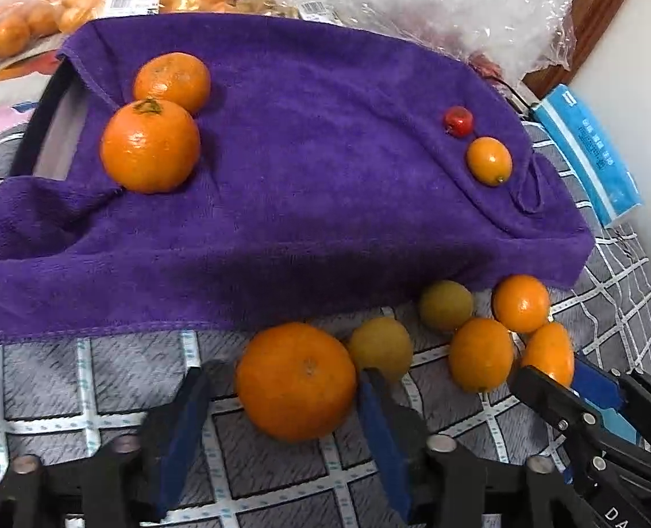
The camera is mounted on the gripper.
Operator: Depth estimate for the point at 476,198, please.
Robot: Somewhere near 21.0 centimetres.
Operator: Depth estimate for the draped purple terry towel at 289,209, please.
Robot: Somewhere near 16.1 centimetres.
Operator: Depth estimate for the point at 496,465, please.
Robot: Somewhere near 7.0 centimetres.
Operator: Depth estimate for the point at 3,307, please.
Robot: Somewhere near 8.1 centimetres.
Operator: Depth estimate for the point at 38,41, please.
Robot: Somewhere near 19.2 centimetres.
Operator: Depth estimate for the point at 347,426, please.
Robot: Somewhere near 12.5 centimetres.
